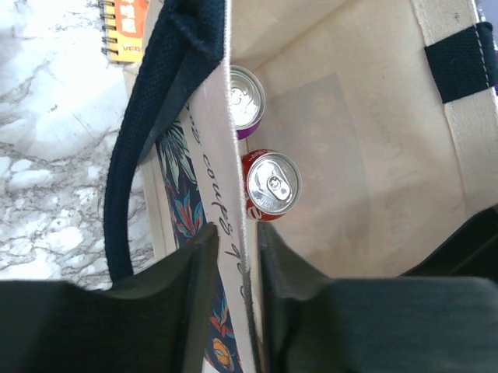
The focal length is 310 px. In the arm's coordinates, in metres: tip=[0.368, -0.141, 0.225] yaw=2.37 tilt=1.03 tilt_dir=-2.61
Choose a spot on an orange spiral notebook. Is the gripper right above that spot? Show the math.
Orange spiral notebook: at (123, 15)
Spot straight below the gripper: (170, 224)
Gap right in the picture ≈ -0.057 m
Gap up in the picture ≈ 0.219 m
Picture right, in the arm's axes = (cos(yaw), sin(yaw)) = (cos(2.37), sin(2.37)) = (-0.717, 0.697)
Picture up, in the arm's axes = (-sin(yaw), cos(yaw)) = (-0.697, -0.717)
Move = gap right · picture right + gap up · picture up = -0.057 · (-0.717, 0.697) + 0.219 · (-0.697, -0.717) = (-0.112, -0.197) m
New position = tip + move = (0.368, -0.141) + (-0.112, -0.197) = (0.256, -0.338) m
Length of the move = √((-0.112)² + (-0.197)²) = 0.227 m
Lined up (within 0.02 m)? 0.227 ≥ 0.02, so no
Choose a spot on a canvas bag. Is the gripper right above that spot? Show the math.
Canvas bag: at (394, 172)
Spot straight below the gripper: (170, 224)
Gap right in the picture ≈ 0.141 m
Gap up in the picture ≈ 0.040 m
Picture right, in the arm's axes = (cos(yaw), sin(yaw)) = (cos(2.37), sin(2.37)) = (-0.717, 0.697)
Picture up, in the arm's axes = (-sin(yaw), cos(yaw)) = (-0.697, -0.717)
Move = gap right · picture right + gap up · picture up = 0.141 · (-0.717, 0.697) + 0.040 · (-0.697, -0.717) = (-0.129, 0.070) m
New position = tip + move = (0.368, -0.141) + (-0.129, 0.070) = (0.239, -0.071) m
Length of the move = √((-0.129)² + 0.070²) = 0.147 m
Lined up (within 0.02 m)? 0.147 ≥ 0.02, so no
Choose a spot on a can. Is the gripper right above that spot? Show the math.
Can: at (272, 176)
Spot straight below the gripper: (170, 224)
Gap right in the picture ≈ 0.067 m
Gap up in the picture ≈ 0.042 m
Picture right, in the arm's axes = (cos(yaw), sin(yaw)) = (cos(2.37), sin(2.37)) = (-0.717, 0.697)
Picture up, in the arm's axes = (-sin(yaw), cos(yaw)) = (-0.697, -0.717)
Move = gap right · picture right + gap up · picture up = 0.067 · (-0.717, 0.697) + 0.042 · (-0.697, -0.717) = (-0.077, 0.017) m
New position = tip + move = (0.368, -0.141) + (-0.077, 0.017) = (0.291, -0.124) m
Length of the move = √((-0.077)² + 0.017²) = 0.079 m
Lined up (within 0.02 m)? 0.079 ≥ 0.02, so no
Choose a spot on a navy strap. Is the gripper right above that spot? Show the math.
Navy strap: at (462, 60)
Spot straight below the gripper: (170, 224)
Gap right in the picture ≈ 0.125 m
Gap up in the picture ≈ 0.095 m
Picture right, in the arm's axes = (cos(yaw), sin(yaw)) = (cos(2.37), sin(2.37)) = (-0.717, 0.697)
Picture up, in the arm's axes = (-sin(yaw), cos(yaw)) = (-0.697, -0.717)
Move = gap right · picture right + gap up · picture up = 0.125 · (-0.717, 0.697) + 0.095 · (-0.697, -0.717) = (-0.156, 0.019) m
New position = tip + move = (0.368, -0.141) + (-0.156, 0.019) = (0.212, -0.122) m
Length of the move = √((-0.156)² + 0.019²) = 0.157 m
Lined up (within 0.02 m)? 0.157 ≥ 0.02, so no
